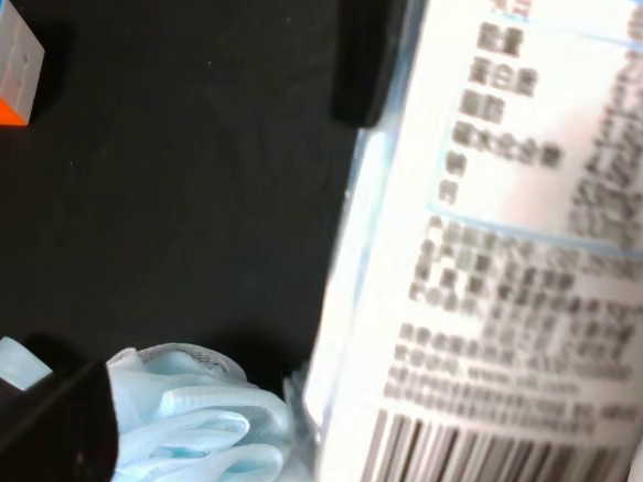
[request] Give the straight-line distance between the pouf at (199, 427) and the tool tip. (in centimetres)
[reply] 16.7 cm from the fingertips.
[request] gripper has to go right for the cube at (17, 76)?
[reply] No.
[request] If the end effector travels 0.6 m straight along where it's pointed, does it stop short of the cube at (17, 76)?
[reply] No.
